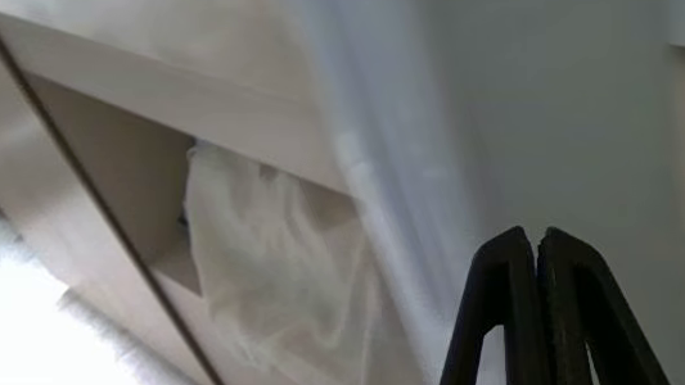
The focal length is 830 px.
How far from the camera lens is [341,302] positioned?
1.138m

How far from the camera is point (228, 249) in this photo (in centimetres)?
136.3

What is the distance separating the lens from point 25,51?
4.055 ft

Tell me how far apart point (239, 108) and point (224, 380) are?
97.5 centimetres

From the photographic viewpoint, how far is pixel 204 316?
1480mm

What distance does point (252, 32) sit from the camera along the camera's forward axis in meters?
0.863

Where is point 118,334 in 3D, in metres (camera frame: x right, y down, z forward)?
(-0.517, 0.336, 2.046)

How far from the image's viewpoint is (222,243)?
1.369m

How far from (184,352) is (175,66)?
0.950m

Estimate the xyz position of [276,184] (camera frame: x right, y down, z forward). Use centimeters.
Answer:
(-8.6, -1.1, 121.8)

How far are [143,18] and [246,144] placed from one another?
0.227 meters

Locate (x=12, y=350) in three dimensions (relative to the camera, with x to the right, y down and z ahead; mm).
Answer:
(-796, 392, 2155)

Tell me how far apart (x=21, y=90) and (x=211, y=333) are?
0.489 meters

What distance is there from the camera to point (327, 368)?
3.841 ft

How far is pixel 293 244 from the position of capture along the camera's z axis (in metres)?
1.209

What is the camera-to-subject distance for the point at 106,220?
1.482 metres
